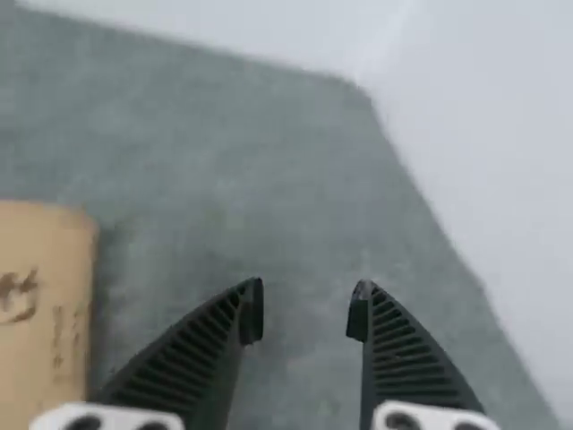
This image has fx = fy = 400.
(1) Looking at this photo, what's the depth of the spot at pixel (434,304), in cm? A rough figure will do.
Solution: 35 cm
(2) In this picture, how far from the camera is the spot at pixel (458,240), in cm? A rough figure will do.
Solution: 41 cm
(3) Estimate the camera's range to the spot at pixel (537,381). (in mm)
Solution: 356 mm
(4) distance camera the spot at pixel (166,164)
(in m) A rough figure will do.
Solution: 0.30 m
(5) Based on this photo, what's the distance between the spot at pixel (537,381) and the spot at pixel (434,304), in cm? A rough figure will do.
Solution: 12 cm
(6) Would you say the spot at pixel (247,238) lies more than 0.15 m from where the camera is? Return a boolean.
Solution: true
